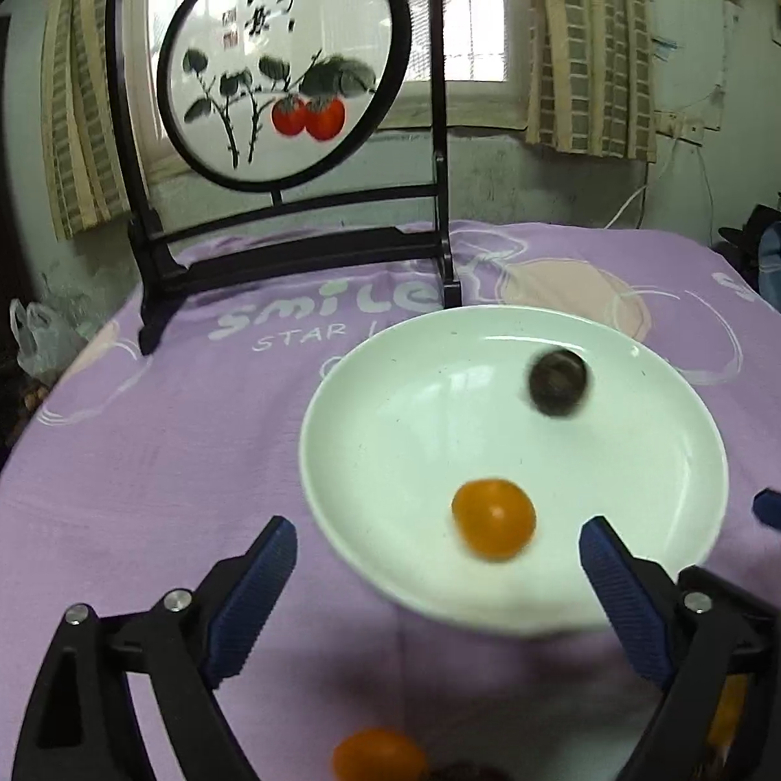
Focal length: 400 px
### Suppose a drawer is sized exactly for the dark round fruit at (558, 383). Could the white plate at (398, 421) go in it?
A. yes
B. no
B

### Which half of the photo could you skip when looking for the dark round fruit at (558, 383), left or right?
A. left
B. right
A

### Taking x to grow rightward, would the offset dx = x_object - x_centre for the dark round fruit at (558, 383) be positive or negative?
A. positive
B. negative
A

